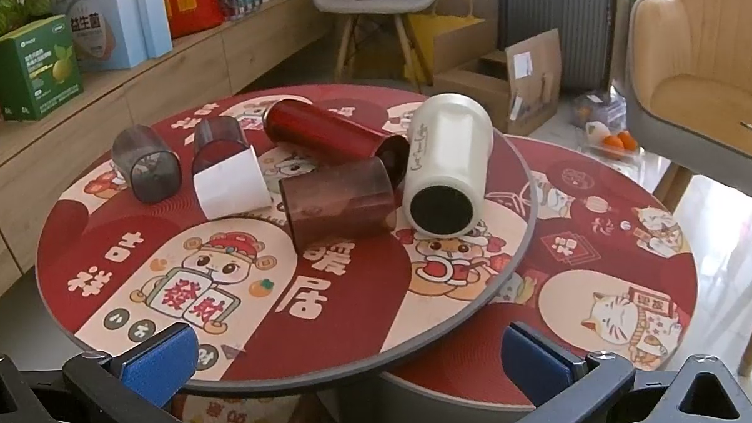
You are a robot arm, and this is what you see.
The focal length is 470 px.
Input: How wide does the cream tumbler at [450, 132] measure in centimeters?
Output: 6.9 cm
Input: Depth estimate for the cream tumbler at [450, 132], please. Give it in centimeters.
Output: 40.2 cm
